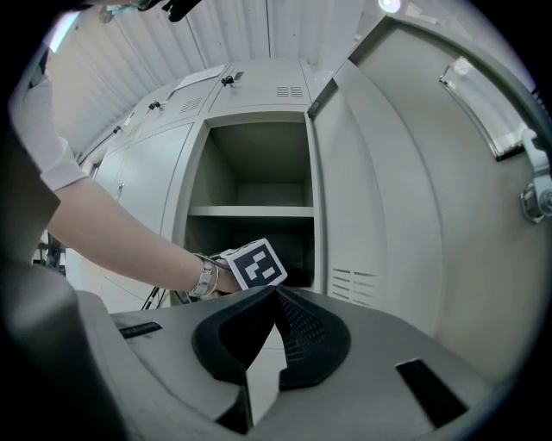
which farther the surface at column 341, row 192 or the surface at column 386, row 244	the surface at column 341, row 192
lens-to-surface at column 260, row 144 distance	13.4 inches
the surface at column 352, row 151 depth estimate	5.4 inches
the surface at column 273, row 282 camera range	6.4 inches
